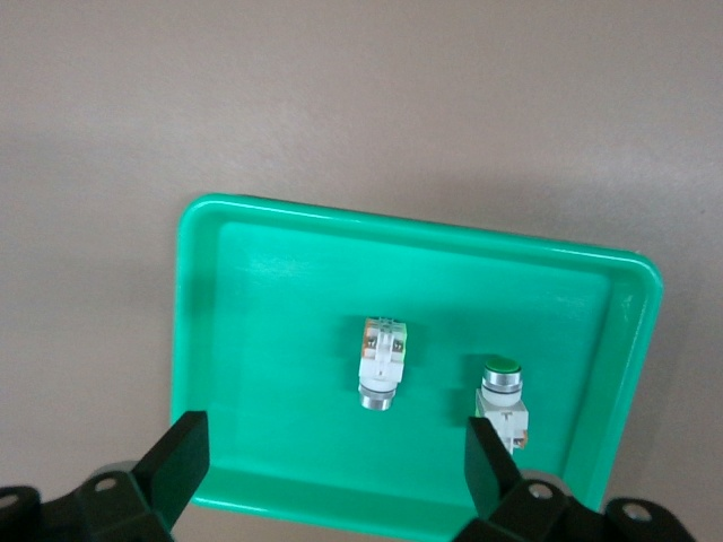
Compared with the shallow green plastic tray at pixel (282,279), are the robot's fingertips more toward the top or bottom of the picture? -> bottom
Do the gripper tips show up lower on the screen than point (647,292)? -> yes
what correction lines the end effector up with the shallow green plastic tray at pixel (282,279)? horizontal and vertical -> 5.2 cm to the left, 4.5 cm up
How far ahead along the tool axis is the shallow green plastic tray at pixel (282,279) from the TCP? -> 17.3 cm
